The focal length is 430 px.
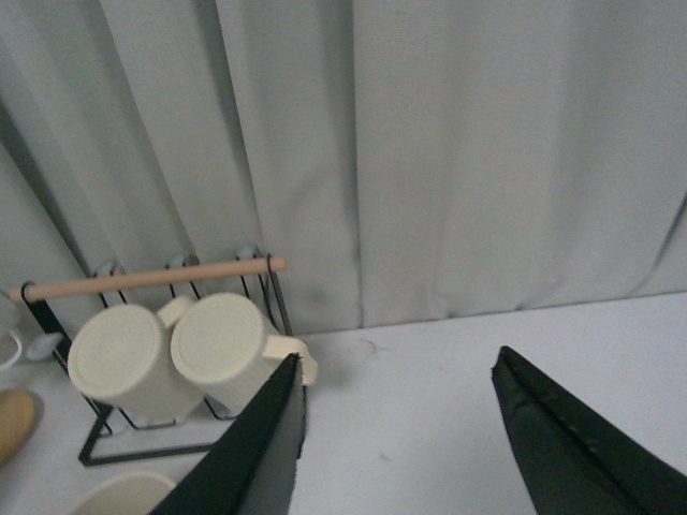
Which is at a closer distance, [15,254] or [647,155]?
[647,155]

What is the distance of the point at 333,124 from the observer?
358mm

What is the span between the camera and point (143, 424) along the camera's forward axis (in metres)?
0.448

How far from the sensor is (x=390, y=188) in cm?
38.8

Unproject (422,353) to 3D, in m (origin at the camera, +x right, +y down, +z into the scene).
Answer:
(0.091, 0.106, 0.498)

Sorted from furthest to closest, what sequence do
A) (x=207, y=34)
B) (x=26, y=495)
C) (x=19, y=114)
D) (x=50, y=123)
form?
1. (x=26, y=495)
2. (x=19, y=114)
3. (x=50, y=123)
4. (x=207, y=34)

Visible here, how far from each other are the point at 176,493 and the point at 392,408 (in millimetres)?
406

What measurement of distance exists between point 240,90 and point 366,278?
0.230 meters

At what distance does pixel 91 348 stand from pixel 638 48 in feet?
1.579

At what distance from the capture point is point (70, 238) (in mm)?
437

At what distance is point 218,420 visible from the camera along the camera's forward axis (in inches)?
17.38

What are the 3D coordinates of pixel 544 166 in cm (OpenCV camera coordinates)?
(18.4, -8.8, 39.0)

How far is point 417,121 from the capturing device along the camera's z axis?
1.146 feet

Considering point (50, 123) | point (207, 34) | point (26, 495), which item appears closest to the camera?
point (207, 34)

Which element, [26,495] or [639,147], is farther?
[26,495]

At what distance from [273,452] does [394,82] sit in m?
0.311

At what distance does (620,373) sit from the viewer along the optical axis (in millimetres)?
450

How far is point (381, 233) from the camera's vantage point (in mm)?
422

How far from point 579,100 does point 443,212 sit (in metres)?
0.145

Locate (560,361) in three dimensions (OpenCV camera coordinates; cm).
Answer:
(24.0, 10.9, 47.0)

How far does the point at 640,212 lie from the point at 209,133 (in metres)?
0.416

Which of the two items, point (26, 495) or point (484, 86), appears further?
point (26, 495)

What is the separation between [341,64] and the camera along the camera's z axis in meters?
0.331
